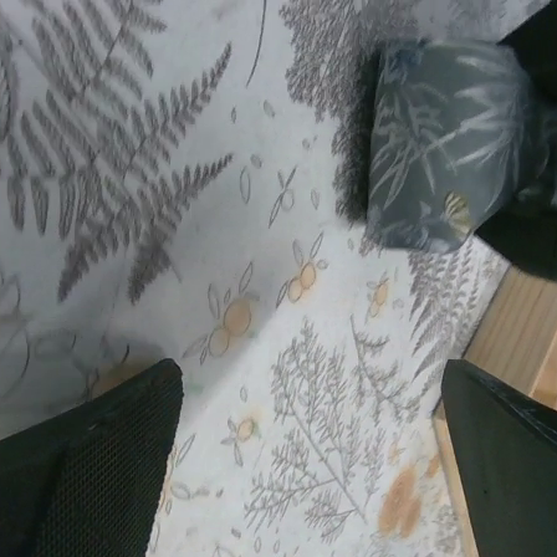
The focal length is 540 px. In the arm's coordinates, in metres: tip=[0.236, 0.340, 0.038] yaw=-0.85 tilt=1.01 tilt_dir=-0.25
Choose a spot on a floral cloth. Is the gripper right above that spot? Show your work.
Floral cloth: pixel (73, 168)
Where the gripper would land: (225, 339)
Error right in the picture ~ -0.042 m
Error up in the picture ~ 0.057 m
Picture right, in the arm's axes = (cos(yaw), sin(yaw)) = (cos(-0.85), sin(-0.85)) = (0.660, -0.751)
Picture up, in the arm's axes = (-sin(yaw), cos(yaw)) = (0.751, 0.660)
Move = error right * picture right + error up * picture up = -0.042 * (0.660, -0.751) + 0.057 * (0.751, 0.660) = (0.015, 0.069) m
Target = tip + move = (0.236, 0.340) + (0.015, 0.069) = (0.251, 0.409) m
Length of the move = sqrt(0.015**2 + 0.069**2) = 0.071 m
Lined up (within 0.02 m)? 0.071 >= 0.02, so no
